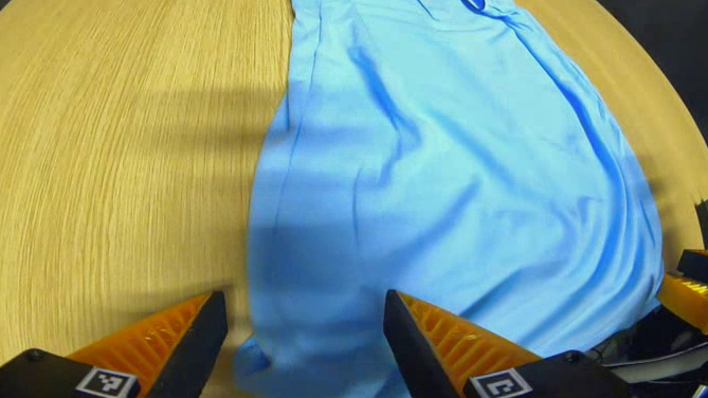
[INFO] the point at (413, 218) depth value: 19.8 cm.
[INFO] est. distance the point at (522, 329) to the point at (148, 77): 33.3 cm.
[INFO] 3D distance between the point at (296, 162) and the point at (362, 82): 9.1 cm.
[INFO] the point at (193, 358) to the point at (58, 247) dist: 13.8 cm.
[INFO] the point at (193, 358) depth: 9.9 cm.
